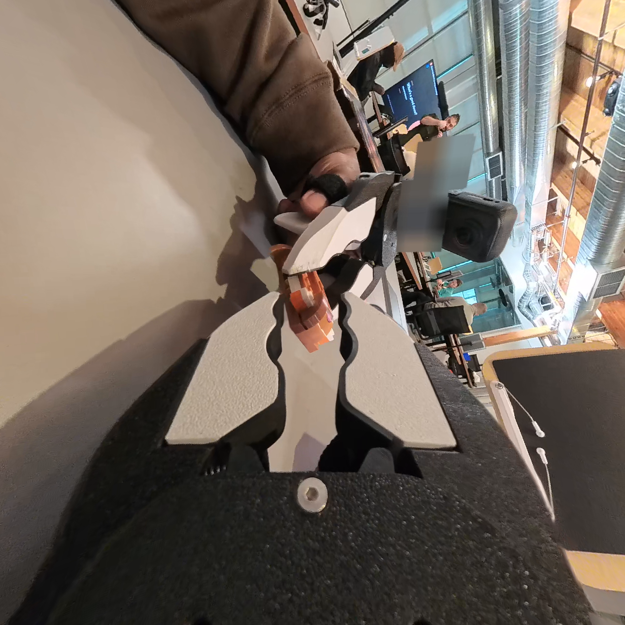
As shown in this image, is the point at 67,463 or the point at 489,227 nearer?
the point at 67,463

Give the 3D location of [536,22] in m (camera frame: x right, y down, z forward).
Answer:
(2.786, -3.609, 3.264)

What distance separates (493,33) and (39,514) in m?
6.78

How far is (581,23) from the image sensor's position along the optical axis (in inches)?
122.89

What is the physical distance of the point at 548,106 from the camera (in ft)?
12.45

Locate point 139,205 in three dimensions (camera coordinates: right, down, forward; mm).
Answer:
(-97, -60, 148)

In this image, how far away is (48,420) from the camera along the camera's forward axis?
9.3cm

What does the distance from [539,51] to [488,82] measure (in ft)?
5.35

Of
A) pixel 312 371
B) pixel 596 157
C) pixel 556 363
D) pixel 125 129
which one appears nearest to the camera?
pixel 125 129

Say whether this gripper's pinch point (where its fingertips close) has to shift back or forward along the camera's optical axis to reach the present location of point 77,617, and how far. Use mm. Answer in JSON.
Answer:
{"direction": "back", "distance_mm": 108}

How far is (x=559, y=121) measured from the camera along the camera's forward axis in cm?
413.2

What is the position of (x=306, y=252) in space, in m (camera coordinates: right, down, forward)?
(-0.004, -0.035, 0.155)

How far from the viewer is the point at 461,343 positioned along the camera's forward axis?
150.59 inches

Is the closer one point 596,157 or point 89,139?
point 89,139

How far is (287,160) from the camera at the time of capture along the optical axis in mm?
255

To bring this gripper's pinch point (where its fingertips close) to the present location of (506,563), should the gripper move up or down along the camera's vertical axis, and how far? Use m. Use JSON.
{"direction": "down", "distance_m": 0.049}

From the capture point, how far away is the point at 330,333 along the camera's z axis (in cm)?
17.4

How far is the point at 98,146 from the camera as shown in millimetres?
137

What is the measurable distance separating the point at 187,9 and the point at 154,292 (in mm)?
203

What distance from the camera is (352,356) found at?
0.289 feet

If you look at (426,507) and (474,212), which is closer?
(426,507)

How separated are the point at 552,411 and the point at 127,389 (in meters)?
0.62

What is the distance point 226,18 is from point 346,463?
34.4 cm

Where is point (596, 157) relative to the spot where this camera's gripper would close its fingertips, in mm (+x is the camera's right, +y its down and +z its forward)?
(3879, -2114, 3437)

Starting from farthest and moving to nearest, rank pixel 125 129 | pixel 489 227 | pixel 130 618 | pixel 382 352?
pixel 489 227 → pixel 125 129 → pixel 382 352 → pixel 130 618

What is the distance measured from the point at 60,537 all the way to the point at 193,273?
0.13 metres

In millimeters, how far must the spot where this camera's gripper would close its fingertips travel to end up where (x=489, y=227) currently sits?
147
